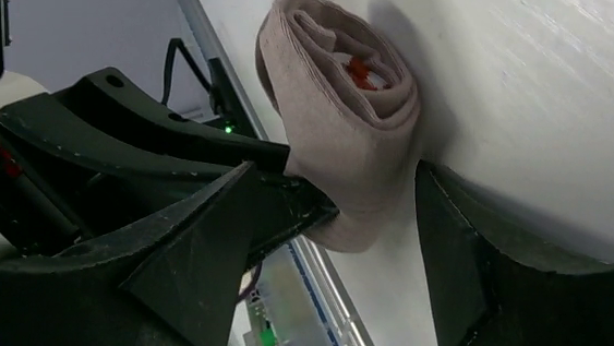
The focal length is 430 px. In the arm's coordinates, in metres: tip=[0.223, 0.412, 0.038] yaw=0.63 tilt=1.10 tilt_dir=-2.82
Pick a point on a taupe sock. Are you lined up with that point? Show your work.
Taupe sock: pixel (348, 132)
Where the gripper would land if lowered straight down: (401, 150)
Offset right in the picture ≈ 0.012 m, ignoring height (the point only appears left of the landing spot because of the viewpoint)
Offset up in the picture ≈ 0.026 m
Picture right, in the arm's axes = (cos(yaw), sin(yaw)) = (cos(0.63), sin(0.63)) = (0.808, 0.589)
Picture up, in the arm's axes = (-sin(yaw), cos(yaw)) = (-0.589, 0.808)
Move = offset right × picture right + offset up × picture up = 0.012 × (0.808, 0.589) + 0.026 × (-0.589, 0.808) = (-0.006, 0.028) m
Goal = tip + move = (0.223, 0.412) + (-0.006, 0.028) = (0.217, 0.440) m
Length of the move = √((-0.006)² + 0.028²) = 0.029 m
Lined up (within 0.02 m)? 0.029 ≥ 0.02, so no
